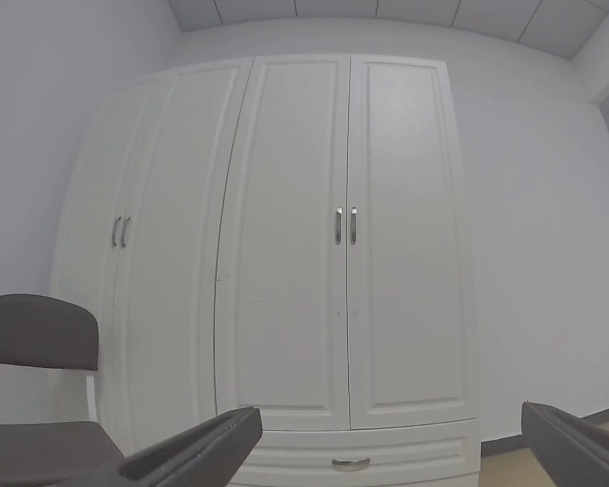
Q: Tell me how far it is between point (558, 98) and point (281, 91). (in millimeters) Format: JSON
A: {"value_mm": 2088}
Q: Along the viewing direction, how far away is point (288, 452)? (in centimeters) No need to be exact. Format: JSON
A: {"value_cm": 71}
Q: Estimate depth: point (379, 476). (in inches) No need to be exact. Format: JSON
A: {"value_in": 25}
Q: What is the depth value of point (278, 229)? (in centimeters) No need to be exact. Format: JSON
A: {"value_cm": 89}
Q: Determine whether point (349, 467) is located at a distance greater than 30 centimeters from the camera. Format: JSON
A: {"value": true}
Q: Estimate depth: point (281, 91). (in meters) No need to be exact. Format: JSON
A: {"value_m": 1.04}
